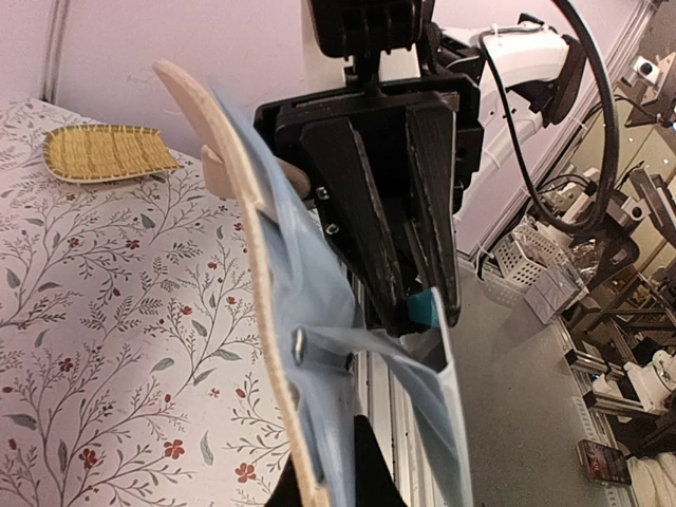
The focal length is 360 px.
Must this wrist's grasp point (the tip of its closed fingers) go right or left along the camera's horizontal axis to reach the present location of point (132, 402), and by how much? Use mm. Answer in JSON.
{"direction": "left", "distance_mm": 174}

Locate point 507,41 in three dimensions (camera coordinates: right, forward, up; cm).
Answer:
(16.0, 27.0, 19.2)

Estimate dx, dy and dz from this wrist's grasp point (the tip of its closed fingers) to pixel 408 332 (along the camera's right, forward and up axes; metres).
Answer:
(0.023, 0.016, 0.025)

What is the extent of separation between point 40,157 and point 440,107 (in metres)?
0.58

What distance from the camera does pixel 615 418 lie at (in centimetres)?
54.5

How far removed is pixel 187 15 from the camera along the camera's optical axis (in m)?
0.51

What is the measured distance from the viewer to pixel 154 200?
1.539 feet

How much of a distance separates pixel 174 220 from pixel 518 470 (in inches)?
22.33

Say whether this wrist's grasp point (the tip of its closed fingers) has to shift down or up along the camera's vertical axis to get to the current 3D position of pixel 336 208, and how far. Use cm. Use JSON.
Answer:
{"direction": "up", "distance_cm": 6.5}

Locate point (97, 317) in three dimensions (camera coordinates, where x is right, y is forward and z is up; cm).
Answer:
(-23.5, 30.0, -6.8)

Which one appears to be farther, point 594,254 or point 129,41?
point 594,254

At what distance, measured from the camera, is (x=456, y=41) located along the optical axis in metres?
0.25

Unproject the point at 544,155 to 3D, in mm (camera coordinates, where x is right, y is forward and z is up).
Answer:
(418, 619, 185)

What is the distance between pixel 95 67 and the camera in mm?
556

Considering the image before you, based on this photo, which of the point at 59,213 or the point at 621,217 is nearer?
the point at 59,213

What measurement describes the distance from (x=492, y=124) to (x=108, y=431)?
518 millimetres

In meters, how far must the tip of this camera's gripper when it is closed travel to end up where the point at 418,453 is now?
0.31

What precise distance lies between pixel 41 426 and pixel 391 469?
0.32 metres

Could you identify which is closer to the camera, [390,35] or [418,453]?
[390,35]

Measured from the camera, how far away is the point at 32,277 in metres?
0.29

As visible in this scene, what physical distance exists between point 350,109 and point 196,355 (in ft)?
0.94

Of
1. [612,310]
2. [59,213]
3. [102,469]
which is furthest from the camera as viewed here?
[612,310]

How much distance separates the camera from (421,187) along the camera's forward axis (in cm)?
11.5

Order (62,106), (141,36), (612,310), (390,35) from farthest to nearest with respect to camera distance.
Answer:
(612,310)
(62,106)
(141,36)
(390,35)

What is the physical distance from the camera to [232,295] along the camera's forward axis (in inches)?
16.04

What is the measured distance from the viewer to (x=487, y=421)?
0.41 metres

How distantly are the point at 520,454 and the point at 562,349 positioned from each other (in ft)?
1.22
